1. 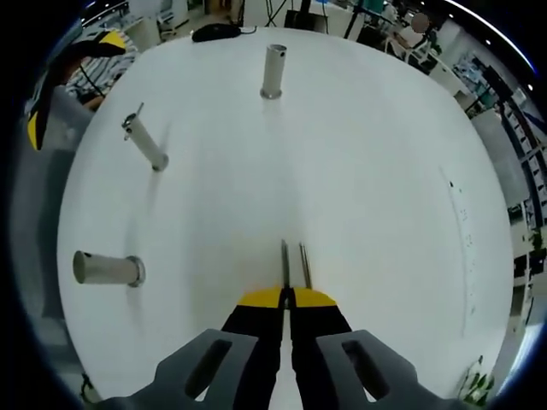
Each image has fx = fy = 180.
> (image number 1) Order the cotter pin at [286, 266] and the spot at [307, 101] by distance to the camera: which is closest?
the cotter pin at [286, 266]
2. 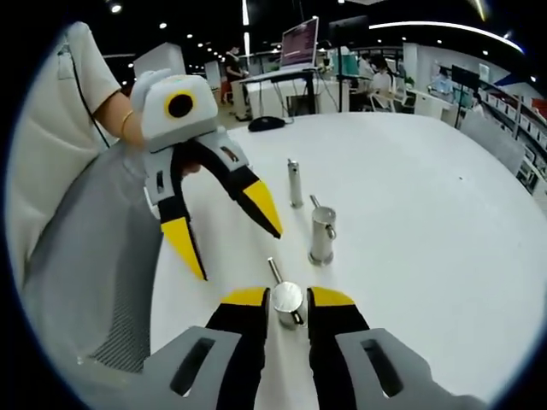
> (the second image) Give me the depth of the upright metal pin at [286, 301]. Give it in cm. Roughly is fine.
9 cm
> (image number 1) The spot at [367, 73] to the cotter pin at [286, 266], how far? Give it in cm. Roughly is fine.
36 cm
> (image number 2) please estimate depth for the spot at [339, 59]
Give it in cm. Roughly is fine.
128 cm
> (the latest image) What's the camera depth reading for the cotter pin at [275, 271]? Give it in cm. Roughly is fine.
17 cm
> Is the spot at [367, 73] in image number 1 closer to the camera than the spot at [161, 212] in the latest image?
no
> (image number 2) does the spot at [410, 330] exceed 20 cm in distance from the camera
no
